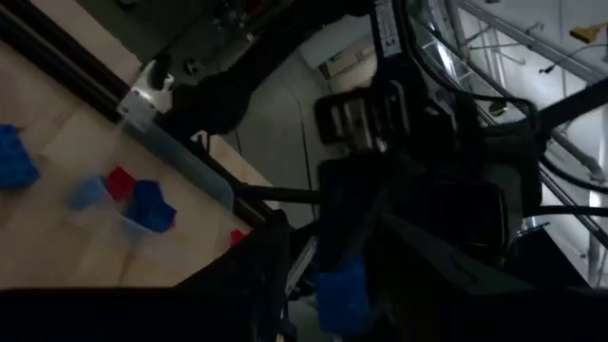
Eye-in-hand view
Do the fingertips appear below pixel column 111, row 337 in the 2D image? No.
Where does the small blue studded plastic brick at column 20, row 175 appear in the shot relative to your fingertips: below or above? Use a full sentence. The small blue studded plastic brick at column 20, row 175 appears above the fingertips in the shot.
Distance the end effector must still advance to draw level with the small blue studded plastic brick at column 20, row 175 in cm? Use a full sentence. Projected onto the approach axis, the distance from the fingertips to the small blue studded plastic brick at column 20, row 175 comes to 18.6 cm.
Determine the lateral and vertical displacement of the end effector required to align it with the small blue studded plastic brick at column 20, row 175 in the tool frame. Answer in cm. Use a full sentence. The in-plane displacement from the gripper axis to the small blue studded plastic brick at column 20, row 175 amounts to 29.4 cm to the left and 4.9 cm down.
